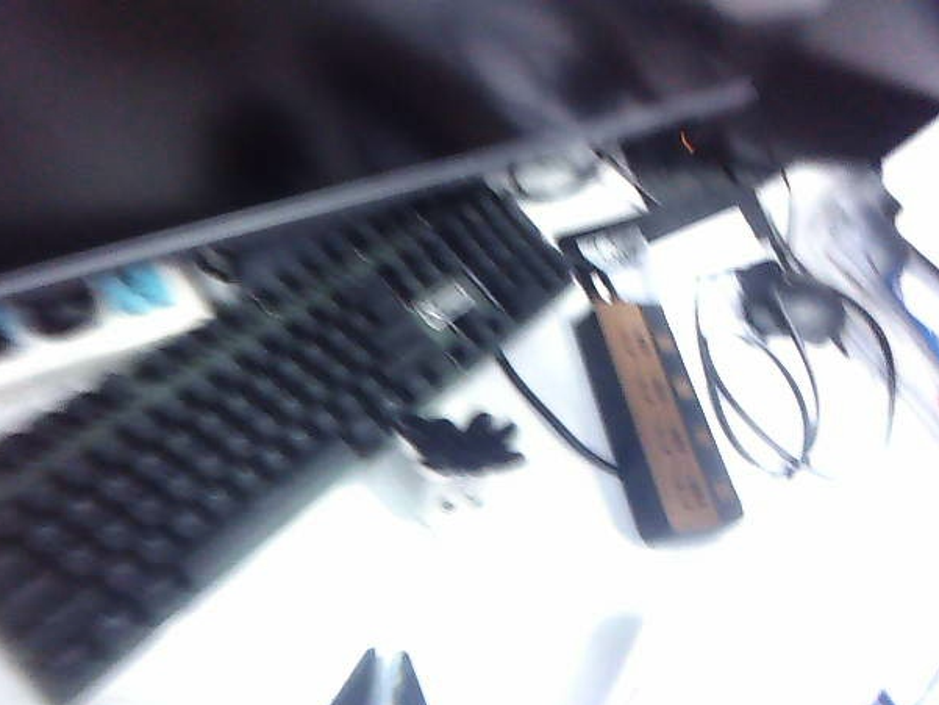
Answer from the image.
- Left or right: which way must the jaws travel to line up with the keyboard near (107, 511)?
- The lateral correction needed for the keyboard near (107, 511) is to the left.
- How far does the hand need to go straight ahead to be even with the keyboard near (107, 511)? In centimeters, please.
- Ignoring sideways offset, the keyboard near (107, 511) is ahead of the fingertips along the approach axis by 21.5 cm.
